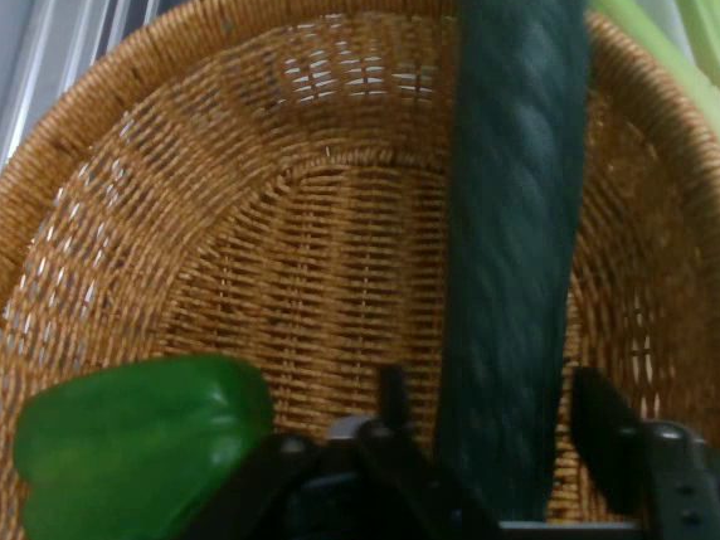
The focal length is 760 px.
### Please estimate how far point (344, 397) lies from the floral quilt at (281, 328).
Not in the image.

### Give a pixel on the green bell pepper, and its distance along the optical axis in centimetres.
(136, 462), 24.4cm

